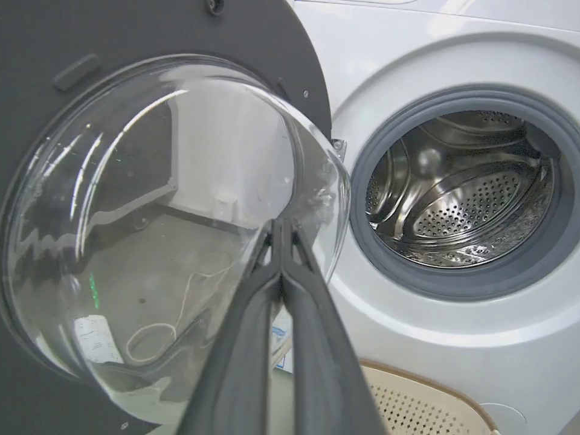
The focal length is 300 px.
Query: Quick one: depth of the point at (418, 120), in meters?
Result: 0.413 meters, roughly.
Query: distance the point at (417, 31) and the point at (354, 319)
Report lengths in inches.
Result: Close to 18.4 inches.
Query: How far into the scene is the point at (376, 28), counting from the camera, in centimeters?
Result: Roughly 37.8 centimeters from the viewpoint.
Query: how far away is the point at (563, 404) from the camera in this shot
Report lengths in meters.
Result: 0.485 meters.
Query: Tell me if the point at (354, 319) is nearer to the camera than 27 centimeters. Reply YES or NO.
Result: NO
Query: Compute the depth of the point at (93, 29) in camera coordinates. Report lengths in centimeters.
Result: Looks like 14.9 centimeters.
